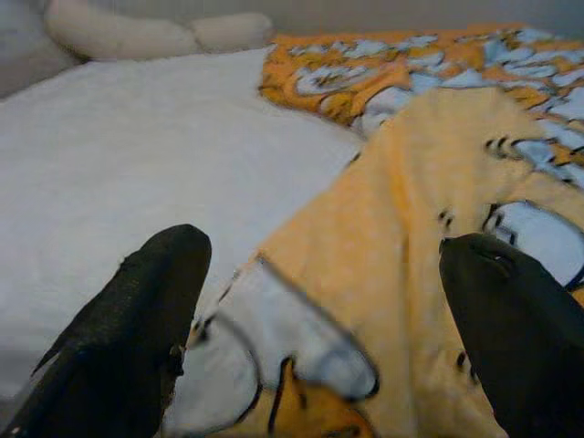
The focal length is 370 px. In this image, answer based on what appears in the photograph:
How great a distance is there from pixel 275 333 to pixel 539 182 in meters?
0.328

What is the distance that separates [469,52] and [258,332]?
2.941 ft

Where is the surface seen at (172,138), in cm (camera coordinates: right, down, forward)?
(-22.5, -15.1, 69.1)

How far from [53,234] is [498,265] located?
1.740 ft

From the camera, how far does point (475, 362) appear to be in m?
0.084

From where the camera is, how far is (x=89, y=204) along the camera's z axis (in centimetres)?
52.7

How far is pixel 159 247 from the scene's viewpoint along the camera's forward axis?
0.277ft

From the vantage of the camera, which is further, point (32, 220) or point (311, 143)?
point (311, 143)

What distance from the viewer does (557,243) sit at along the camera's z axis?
343 mm

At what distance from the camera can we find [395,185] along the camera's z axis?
1.347ft

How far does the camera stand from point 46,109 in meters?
0.899

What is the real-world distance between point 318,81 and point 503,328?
0.728m

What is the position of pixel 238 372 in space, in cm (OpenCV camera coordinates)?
(-5.2, 14.2, 34.5)

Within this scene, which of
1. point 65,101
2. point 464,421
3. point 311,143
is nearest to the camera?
point 464,421

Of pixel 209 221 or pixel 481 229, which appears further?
pixel 209 221

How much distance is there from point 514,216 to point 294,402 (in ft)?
0.910

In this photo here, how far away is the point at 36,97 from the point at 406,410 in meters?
1.152

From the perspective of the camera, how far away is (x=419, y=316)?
0.325 meters

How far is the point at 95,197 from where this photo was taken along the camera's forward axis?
21.33 inches

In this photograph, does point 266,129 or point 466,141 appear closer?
point 466,141

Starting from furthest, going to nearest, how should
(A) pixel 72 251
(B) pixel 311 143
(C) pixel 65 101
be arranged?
1. (C) pixel 65 101
2. (B) pixel 311 143
3. (A) pixel 72 251

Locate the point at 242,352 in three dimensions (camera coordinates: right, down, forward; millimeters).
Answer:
(-48, 124, 348)

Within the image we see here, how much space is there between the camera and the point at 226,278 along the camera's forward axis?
1.274 ft
